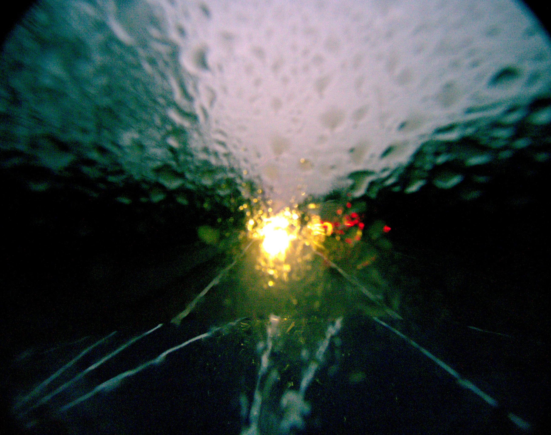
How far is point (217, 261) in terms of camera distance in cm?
796

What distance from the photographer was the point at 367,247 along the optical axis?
1062 centimetres

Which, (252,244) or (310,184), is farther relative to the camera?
(310,184)

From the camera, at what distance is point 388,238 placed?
20.1 meters

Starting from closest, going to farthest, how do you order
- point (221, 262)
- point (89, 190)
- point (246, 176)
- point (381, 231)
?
1. point (221, 262)
2. point (89, 190)
3. point (381, 231)
4. point (246, 176)

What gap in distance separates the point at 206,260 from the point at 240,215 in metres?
47.2

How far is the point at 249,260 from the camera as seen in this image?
305 inches

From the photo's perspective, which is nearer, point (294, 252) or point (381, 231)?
point (294, 252)

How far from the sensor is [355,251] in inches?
385

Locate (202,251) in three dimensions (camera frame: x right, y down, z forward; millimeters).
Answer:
(-4347, 1867, 11414)

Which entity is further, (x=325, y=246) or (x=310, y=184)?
(x=310, y=184)

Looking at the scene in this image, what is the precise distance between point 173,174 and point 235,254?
31.2 meters

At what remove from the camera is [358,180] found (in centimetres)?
3955

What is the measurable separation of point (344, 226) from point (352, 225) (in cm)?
46

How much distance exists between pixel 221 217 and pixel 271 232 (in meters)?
14.9

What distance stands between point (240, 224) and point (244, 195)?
26.2 feet

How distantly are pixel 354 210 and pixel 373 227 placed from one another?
1728 cm

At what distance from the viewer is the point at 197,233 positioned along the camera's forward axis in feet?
76.0

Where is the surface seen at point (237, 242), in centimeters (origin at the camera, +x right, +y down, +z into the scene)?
(-291, 173, 1449)

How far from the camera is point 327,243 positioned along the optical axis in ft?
37.2

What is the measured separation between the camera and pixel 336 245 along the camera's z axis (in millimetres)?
10178

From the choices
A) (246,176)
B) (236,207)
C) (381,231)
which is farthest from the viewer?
(246,176)

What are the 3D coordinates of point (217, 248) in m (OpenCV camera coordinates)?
(-3.68, 1.83, 12.16)
